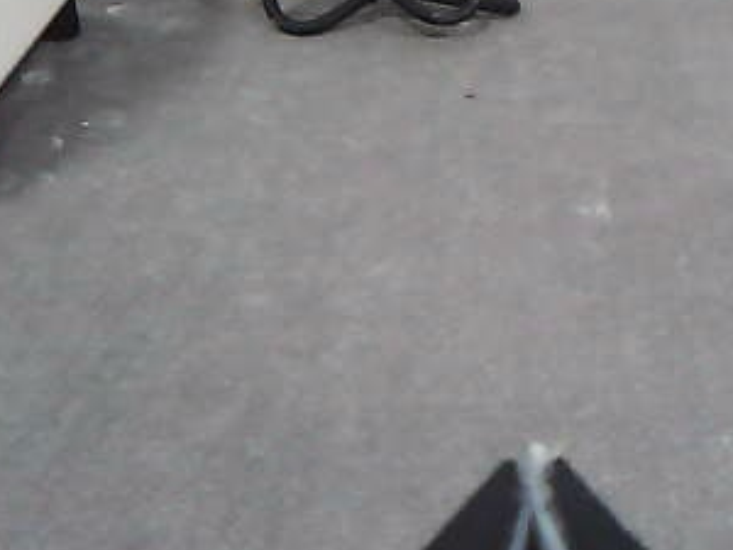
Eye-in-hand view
Question: Calculate the distance from the surface at (387, 468) to the surface at (636, 121).
A: 449 mm B: 241 mm C: 129 mm D: 837 mm
Answer: B

Question: Calculate the distance from the surface at (211, 431) to the surface at (731, 367).
A: 283 mm B: 157 mm C: 49 mm D: 88 mm
Answer: B

Question: Calculate the distance from the surface at (30, 8) to the surface at (355, 106).
A: 132 mm B: 44 mm C: 76 mm
Answer: A

Question: Compute the depth of the surface at (387, 468) in camera coordinates.
A: 198 mm B: 130 mm C: 302 mm
Answer: C

Question: distance camera the surface at (731, 367)
A: 332 mm B: 169 mm
Answer: A

Question: If you measured from the camera, would the surface at (355, 106) or the surface at (211, 431) be closer?
A: the surface at (355, 106) B: the surface at (211, 431)
Answer: B

Question: How far into the scene is the surface at (636, 121), counting from the camera?
A: 477 mm B: 783 mm C: 2111 mm D: 1286 mm
Answer: A

Question: what depth is the surface at (648, 287) at
A: 168 mm B: 810 mm C: 1776 mm D: 369 mm
Answer: D

